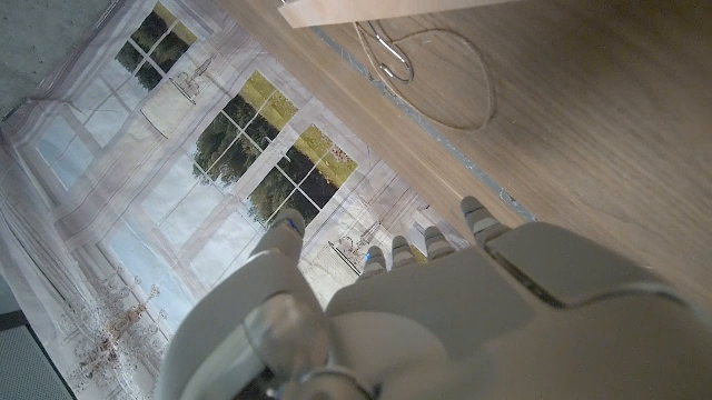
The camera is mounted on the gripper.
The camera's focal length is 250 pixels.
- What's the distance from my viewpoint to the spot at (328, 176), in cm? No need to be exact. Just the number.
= 56
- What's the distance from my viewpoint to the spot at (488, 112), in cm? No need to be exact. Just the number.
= 19
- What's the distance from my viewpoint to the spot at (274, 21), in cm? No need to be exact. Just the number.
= 41
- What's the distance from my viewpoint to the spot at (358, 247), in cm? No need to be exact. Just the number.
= 53
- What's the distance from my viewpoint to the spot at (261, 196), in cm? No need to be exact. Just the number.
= 57
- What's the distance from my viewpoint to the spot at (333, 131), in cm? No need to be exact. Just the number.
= 57
